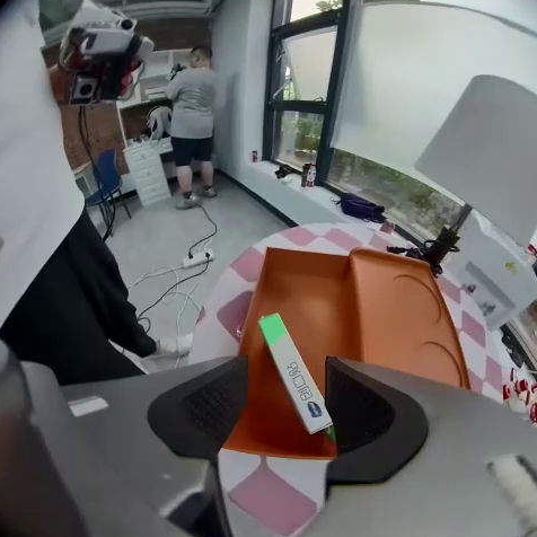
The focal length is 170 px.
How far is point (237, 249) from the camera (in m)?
1.377
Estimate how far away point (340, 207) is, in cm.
122.5
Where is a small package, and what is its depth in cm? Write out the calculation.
Location: (292, 375)
Edge pixels: (282, 382), (307, 370)
Apparent size = sqrt((307 - 282)^2 + (382 - 370)^2) = 28 px
Real size: about 2.1 cm
Distance from the camera = focal length * real size / apparent size = 170 * 2.1 / 28 = 12.8 cm
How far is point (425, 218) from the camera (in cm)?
97.2
